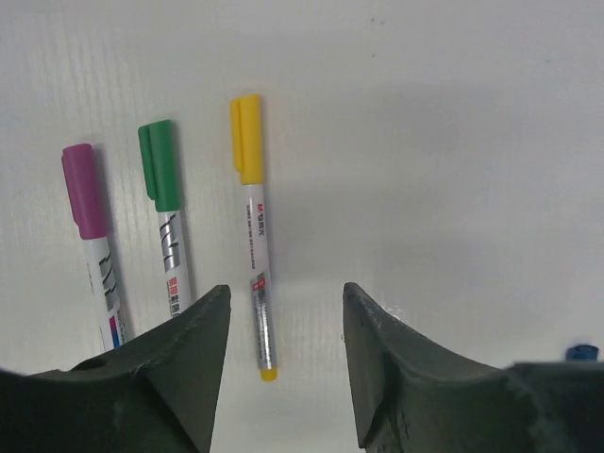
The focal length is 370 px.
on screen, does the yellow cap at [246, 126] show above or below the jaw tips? above
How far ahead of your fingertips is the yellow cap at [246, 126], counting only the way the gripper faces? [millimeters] 63 mm
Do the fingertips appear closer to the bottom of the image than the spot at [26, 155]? yes
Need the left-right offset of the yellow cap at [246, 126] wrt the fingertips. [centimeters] 1.8 cm left
